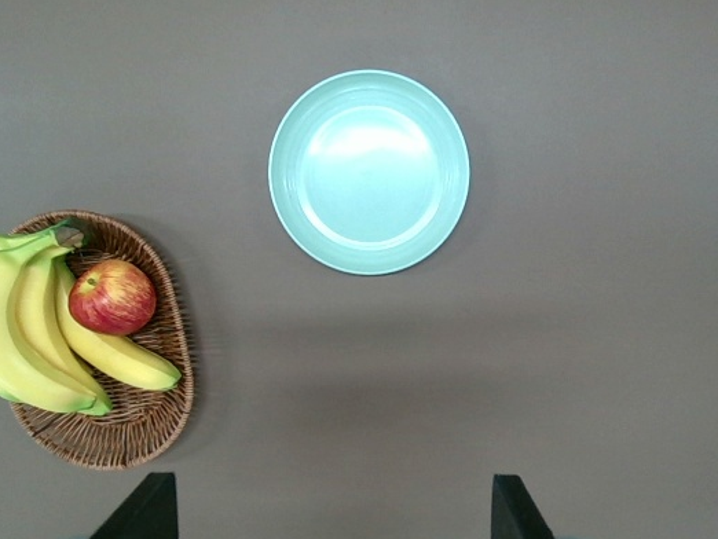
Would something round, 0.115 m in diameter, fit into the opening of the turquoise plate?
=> Yes.
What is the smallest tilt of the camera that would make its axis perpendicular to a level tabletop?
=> 7°.
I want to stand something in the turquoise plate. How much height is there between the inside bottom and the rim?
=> 0.015 m.
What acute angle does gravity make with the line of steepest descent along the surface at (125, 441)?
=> 54°.
